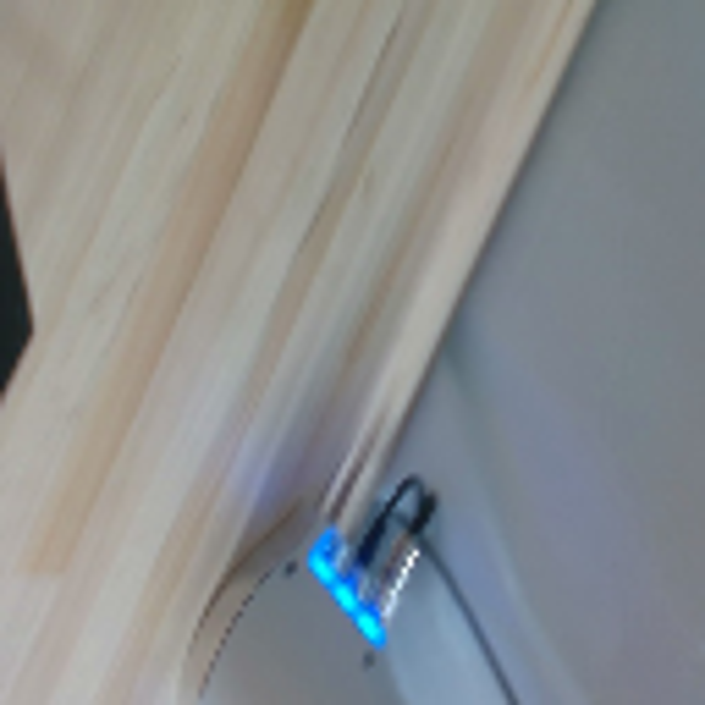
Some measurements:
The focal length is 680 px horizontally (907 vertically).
the depth at pixel (8, 162) in mm? No need to be exact. Return JSON.
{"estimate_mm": 256}
